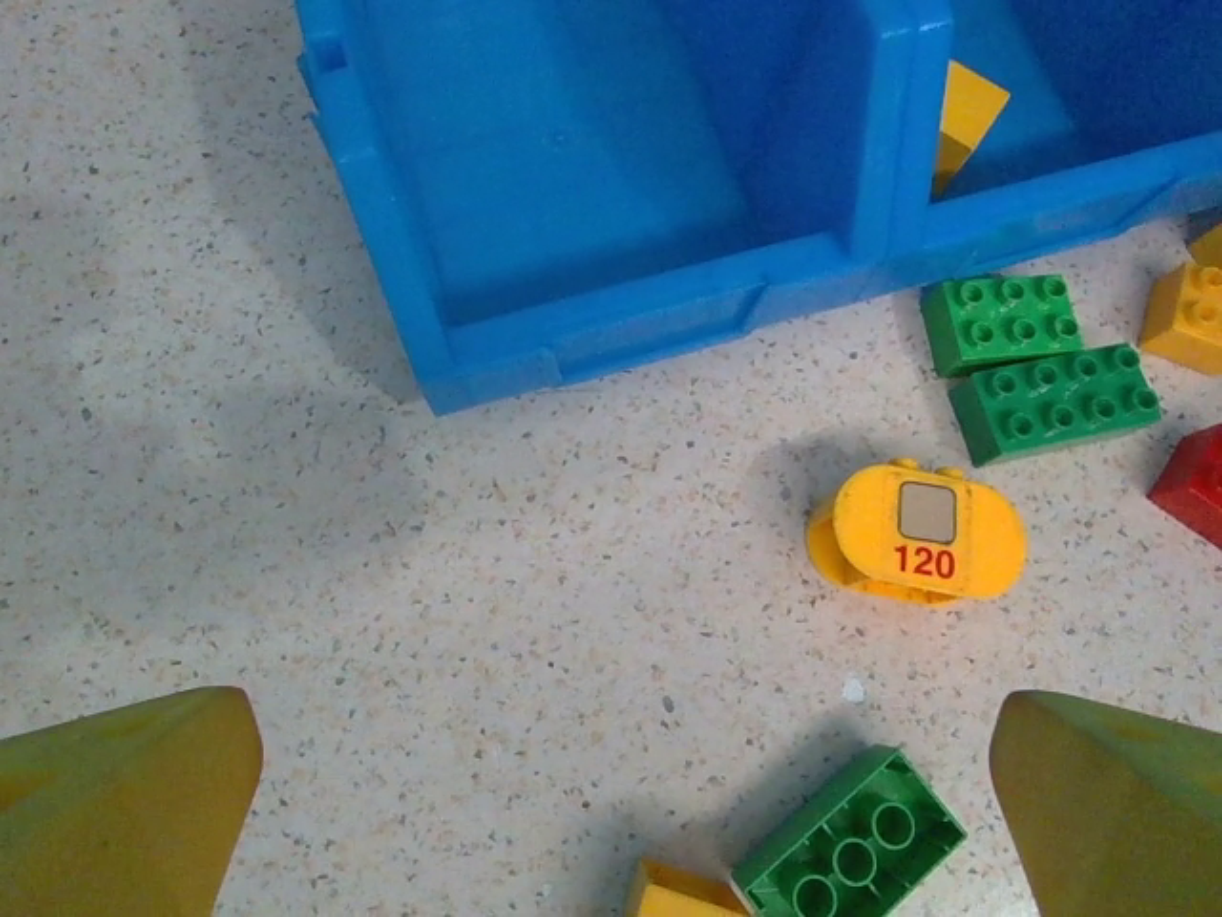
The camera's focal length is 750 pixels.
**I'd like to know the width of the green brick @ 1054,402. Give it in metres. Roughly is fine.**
0.03 metres

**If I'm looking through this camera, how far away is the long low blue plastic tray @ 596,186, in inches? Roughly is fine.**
12 inches

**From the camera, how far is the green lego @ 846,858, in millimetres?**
225 millimetres

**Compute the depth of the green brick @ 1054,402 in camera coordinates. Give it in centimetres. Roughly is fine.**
27 centimetres

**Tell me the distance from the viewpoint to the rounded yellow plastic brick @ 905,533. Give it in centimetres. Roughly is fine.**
24 centimetres

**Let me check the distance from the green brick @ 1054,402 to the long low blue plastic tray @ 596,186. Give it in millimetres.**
192 millimetres

